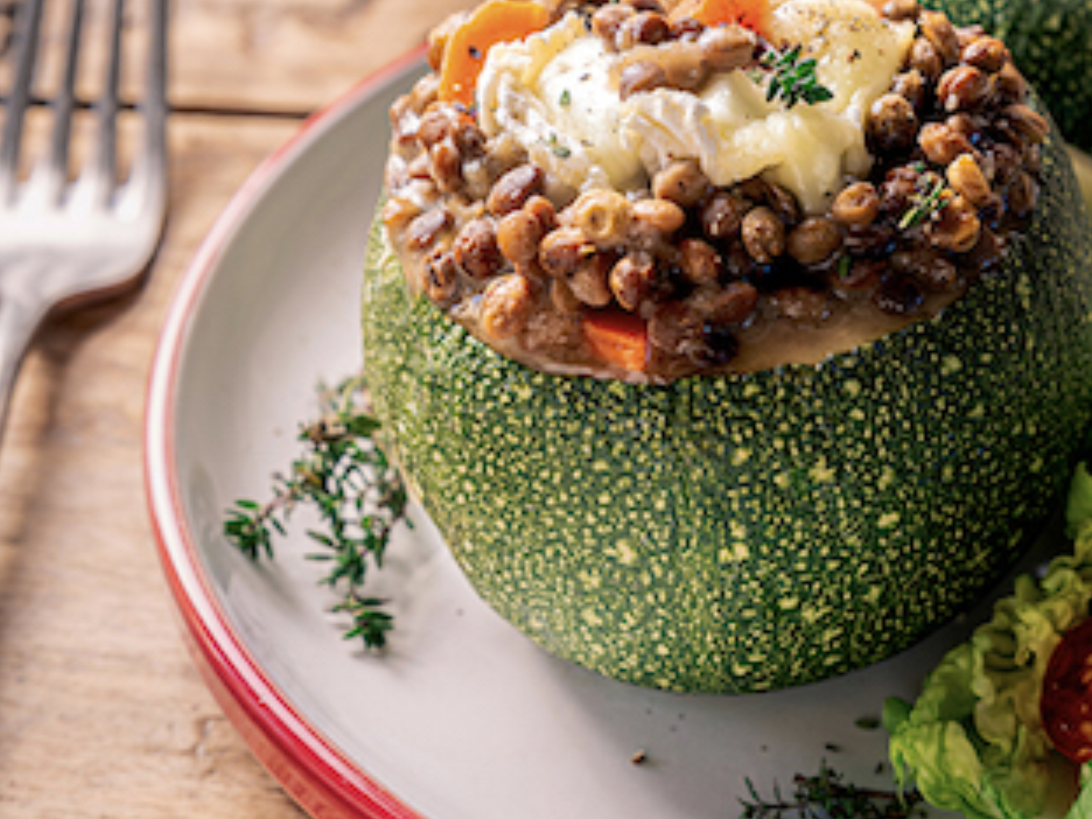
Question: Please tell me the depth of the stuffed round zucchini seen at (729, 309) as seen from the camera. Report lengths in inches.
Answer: 23.5

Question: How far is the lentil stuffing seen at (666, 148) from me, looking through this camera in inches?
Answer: 23.9

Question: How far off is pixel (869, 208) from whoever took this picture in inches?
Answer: 23.9

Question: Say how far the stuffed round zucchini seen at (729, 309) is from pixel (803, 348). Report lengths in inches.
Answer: 0.6

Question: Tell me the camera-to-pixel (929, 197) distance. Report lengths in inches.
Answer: 24.0

